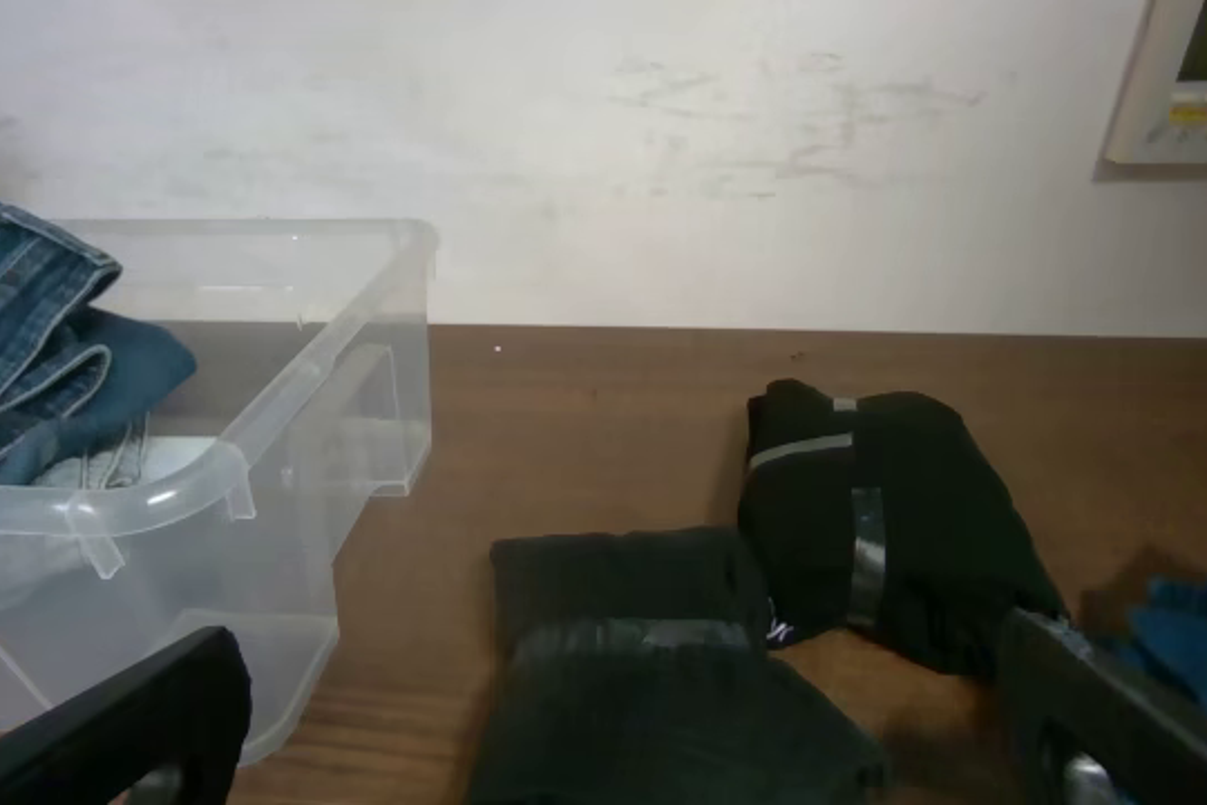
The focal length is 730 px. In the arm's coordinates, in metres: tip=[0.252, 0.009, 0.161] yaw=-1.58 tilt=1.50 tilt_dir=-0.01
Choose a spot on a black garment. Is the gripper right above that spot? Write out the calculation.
Black garment: pixel (653, 714)
Going straight down, the gripper lands: below the picture
Offset right in the picture ≈ 0.020 m
Offset up in the picture ≈ 0.097 m
Picture right, in the arm's axes = (cos(yaw), sin(yaw)) = (cos(-1.58), sin(-1.58)) = (-0.009, -1.000)
Picture up, in the arm's axes = (-sin(yaw), cos(yaw)) = (1.000, -0.009)
Move = offset right × picture right + offset up × picture up = 0.020 × (-0.009, -1.000) + 0.097 × (1.000, -0.009) = (0.097, -0.021) m
New position = tip + move = (0.252, 0.009) + (0.097, -0.021) = (0.349, -0.012) m
Length of the move = √(0.097² + (-0.021)²) = 0.099 m
Lined up (within 0.02 m)? 0.099 ≥ 0.02, so no
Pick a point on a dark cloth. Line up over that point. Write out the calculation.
Dark cloth: pixel (962, 562)
Going straight down, the gripper lands: below the picture
Offset right in the picture ≈ 0.151 m
Offset up in the picture ≈ 0.162 m
Picture right, in the arm's axes = (cos(yaw), sin(yaw)) = (cos(-1.58), sin(-1.58)) = (-0.009, -1.000)
Picture up, in the arm's axes = (-sin(yaw), cos(yaw)) = (1.000, -0.009)
Move = offset right × picture right + offset up × picture up = 0.151 × (-0.009, -1.000) + 0.162 × (1.000, -0.009) = (0.161, -0.152) m
New position = tip + move = (0.252, 0.009) + (0.161, -0.152) = (0.413, -0.143) m
Length of the move = √(0.161² + (-0.152)²) = 0.221 m
Lined up to begin with (within 0.02 m)? 0.221 ≥ 0.02, so no
